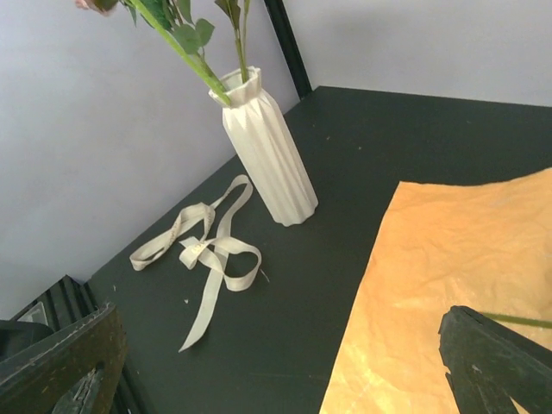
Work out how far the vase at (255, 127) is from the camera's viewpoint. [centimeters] 43 centimeters
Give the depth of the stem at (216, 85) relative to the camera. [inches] 17 inches
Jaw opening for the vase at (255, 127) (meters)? 0.08 meters
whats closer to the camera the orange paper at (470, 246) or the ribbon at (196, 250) the orange paper
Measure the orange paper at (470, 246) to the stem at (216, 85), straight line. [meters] 0.37 meters
